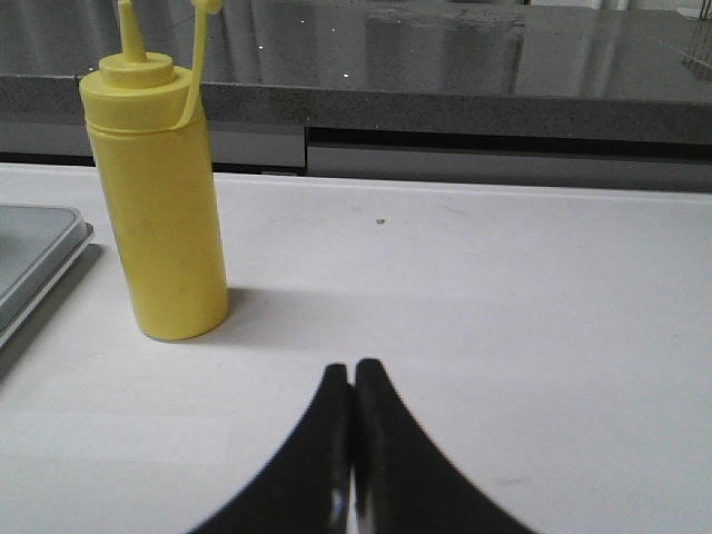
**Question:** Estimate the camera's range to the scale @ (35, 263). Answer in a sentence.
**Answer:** The estimated depth of the scale @ (35, 263) from the camera is 14.7 in.

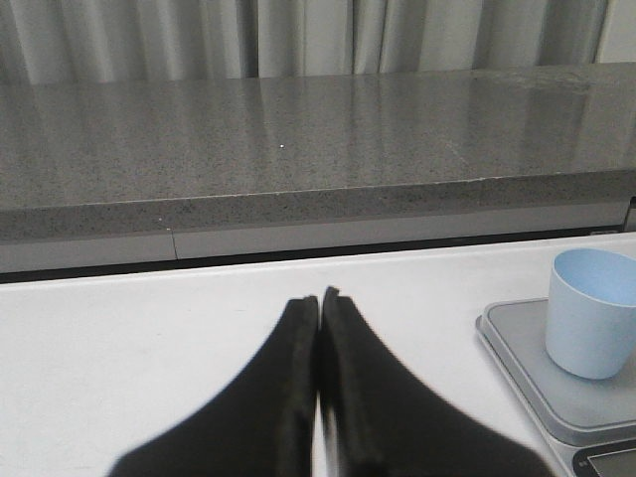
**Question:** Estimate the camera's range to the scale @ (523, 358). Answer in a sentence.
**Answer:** The estimated depth of the scale @ (523, 358) from the camera is 16.0 in.

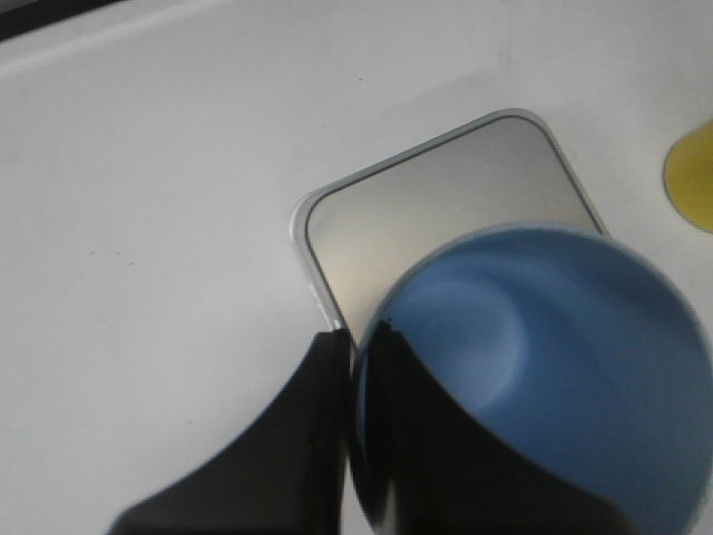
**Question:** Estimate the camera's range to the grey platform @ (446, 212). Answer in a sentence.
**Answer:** The estimated depth of the grey platform @ (446, 212) from the camera is 10.4 in.

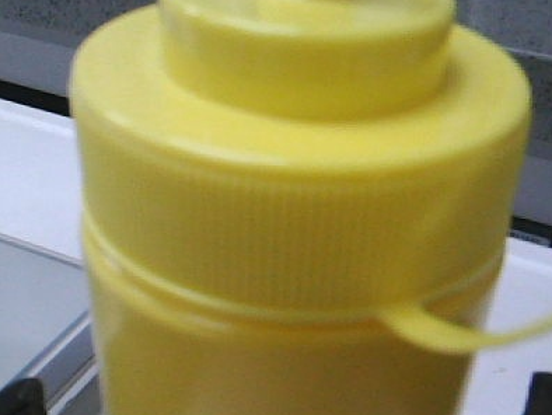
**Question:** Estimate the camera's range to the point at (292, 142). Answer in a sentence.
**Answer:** The estimated depth of the point at (292, 142) from the camera is 2.9 in.

